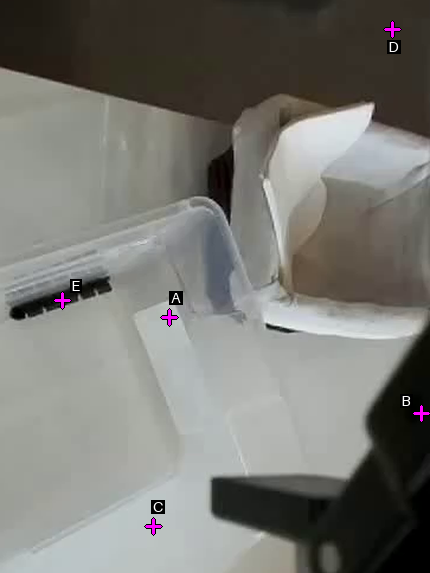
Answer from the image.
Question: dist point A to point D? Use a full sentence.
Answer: Between point A and point D, the distance is 1367 mm.

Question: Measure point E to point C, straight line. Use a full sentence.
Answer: Point C lies at a distance from point E of about 166 mm.

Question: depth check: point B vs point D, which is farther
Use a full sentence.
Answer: Between point D and point B, the one that lies farther from the camera is point D.

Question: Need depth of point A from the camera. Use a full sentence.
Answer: Judging by eye, point A is 574 mm from the camera.

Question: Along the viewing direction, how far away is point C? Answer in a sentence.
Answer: The camera's distance to point C comes out to 580 mm.

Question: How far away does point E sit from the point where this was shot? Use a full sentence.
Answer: From where the picture was taken, point E is about 561 mm away.

